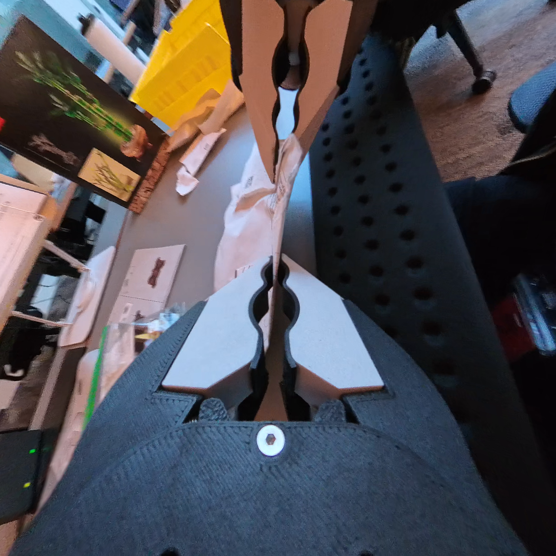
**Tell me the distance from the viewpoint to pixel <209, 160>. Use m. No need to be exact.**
0.42 metres, roughly.

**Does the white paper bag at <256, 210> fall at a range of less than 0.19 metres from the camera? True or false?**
false

